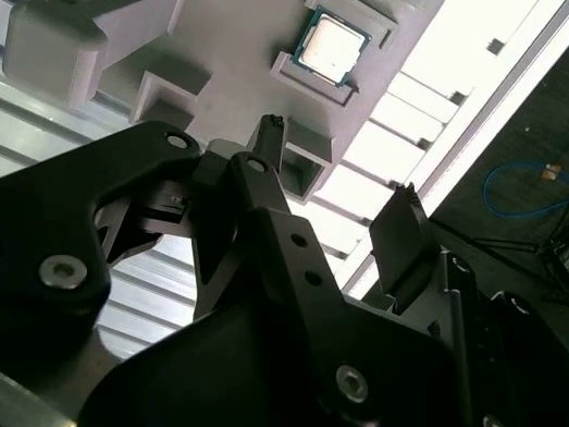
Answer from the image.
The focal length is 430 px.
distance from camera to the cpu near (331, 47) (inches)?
10.2 inches
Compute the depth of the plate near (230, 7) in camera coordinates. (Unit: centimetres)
26.4 centimetres
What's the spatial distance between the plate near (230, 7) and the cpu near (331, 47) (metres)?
0.068 metres
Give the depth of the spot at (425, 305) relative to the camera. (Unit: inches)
4.4 inches
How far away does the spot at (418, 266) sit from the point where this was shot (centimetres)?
12.8 centimetres
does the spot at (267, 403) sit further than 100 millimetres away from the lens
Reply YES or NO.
NO
